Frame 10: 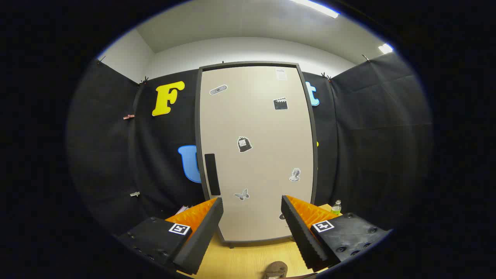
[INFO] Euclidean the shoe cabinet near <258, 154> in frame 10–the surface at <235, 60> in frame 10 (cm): 98.4
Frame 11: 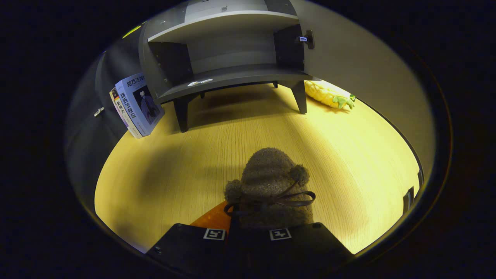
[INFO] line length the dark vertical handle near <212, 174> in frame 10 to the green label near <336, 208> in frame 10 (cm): 69.4
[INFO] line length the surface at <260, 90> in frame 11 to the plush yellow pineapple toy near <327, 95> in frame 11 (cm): 26.0
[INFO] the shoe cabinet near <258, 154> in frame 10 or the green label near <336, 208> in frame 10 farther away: green label
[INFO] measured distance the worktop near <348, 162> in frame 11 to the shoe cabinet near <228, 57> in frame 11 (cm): 54.7
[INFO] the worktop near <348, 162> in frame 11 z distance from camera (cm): 17.8
